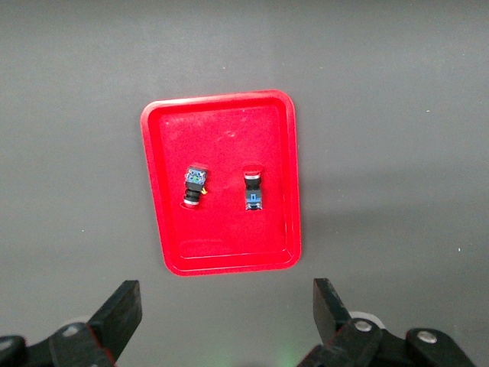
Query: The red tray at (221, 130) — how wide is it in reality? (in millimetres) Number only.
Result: 271
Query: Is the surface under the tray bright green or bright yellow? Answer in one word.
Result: Grey
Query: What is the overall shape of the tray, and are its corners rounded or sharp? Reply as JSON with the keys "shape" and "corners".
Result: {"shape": "rectangle", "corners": "rounded"}
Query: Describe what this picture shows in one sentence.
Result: Two small dark objects with blue-grey parts lie in a red tray on a grey surface, with two black gripper fingers at the bottom edge.
